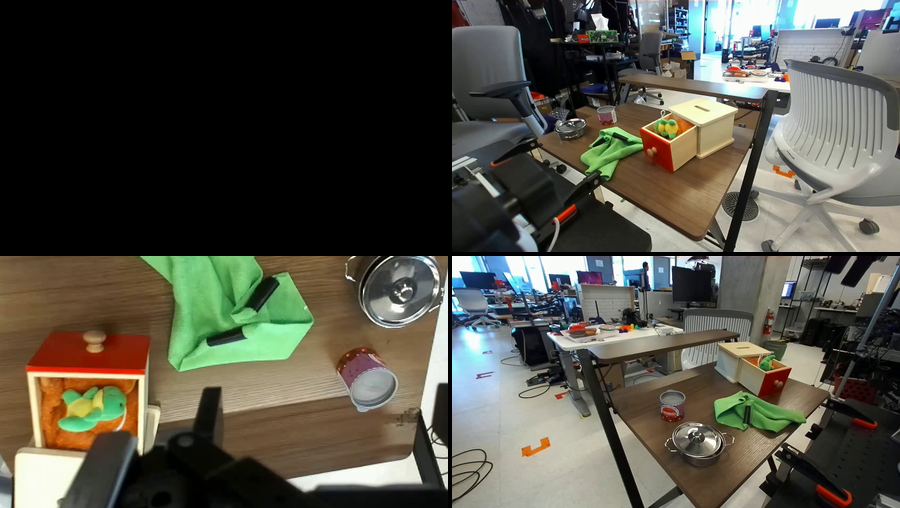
[INFO] the crumpled green cloth at (213,290) observed depth: 18.2 inches
[INFO] camera-to-can at (366,377) distance: 20.2 inches
[INFO] est. distance the crumpled green cloth at (213,290) to the can at (366,377): 9.2 inches
[INFO] viewer distance to the lidded pot at (398,288): 17.5 inches
[INFO] the spot at pixel (364,461) depth (from camera): 26.4 inches
